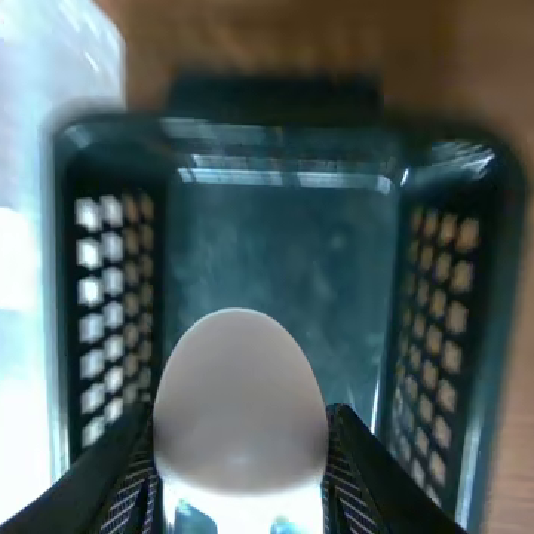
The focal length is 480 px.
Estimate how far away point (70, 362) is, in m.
0.14
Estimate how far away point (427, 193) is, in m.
0.17
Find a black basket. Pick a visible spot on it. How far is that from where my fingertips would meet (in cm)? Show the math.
Where the fingertips would meet: pixel (236, 441), depth: about 9.5 cm
Black basket: pixel (322, 212), depth: about 19.8 cm
Ahead = object depth - fingertip depth = 19.8 - 9.5 = 10.3 cm
Right of the fingertips: about 3.5 cm
Down from the fingertips: about -5.6 cm
Straight-line distance = sqrt(ahead^2 + right^2 + down^2) = sqrt(10.3^2 + 3.5^2 + (-5.6)^2) = 12.2 cm
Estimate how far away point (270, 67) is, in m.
0.20
